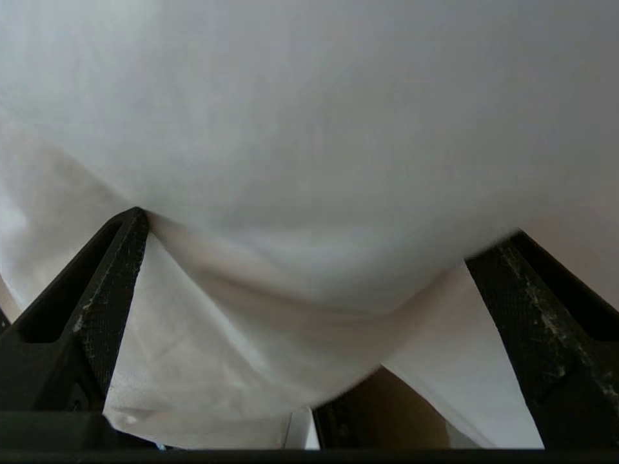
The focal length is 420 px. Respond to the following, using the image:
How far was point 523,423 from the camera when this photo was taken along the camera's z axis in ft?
0.555

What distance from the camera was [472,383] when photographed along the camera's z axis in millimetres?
183

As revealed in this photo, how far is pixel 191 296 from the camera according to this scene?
0.133 meters

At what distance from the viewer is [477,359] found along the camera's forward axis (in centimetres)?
18.1

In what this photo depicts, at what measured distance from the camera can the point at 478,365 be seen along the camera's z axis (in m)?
0.181

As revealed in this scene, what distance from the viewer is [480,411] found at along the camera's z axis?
0.597ft

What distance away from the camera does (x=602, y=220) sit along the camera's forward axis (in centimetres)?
15.8

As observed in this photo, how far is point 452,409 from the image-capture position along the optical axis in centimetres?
19.3
